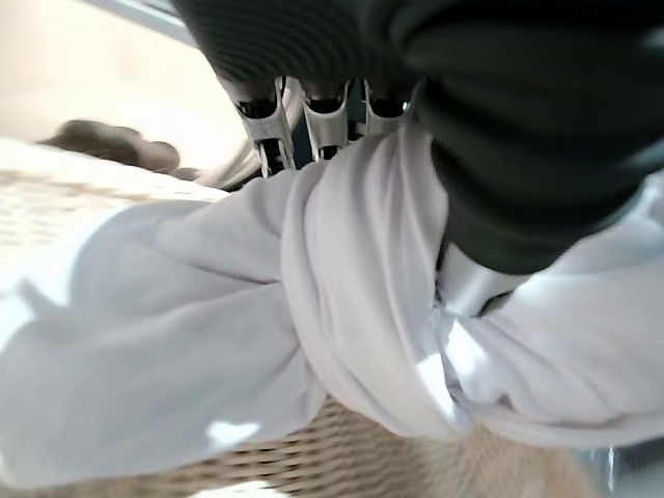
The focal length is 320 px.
Say how far pixel (85,246) is from pixel (341,150). Use inches.
=> 4.2 inches
In this photo, does pixel (383,150) lie less than 8 inches from the point the shot was taken from?
=> Yes
what is distance of pixel (341,150) to the camera
Use inches.
=> 3.7 inches
What's the depth of pixel (85,246) in this frame, in inches?
=> 5.0 inches
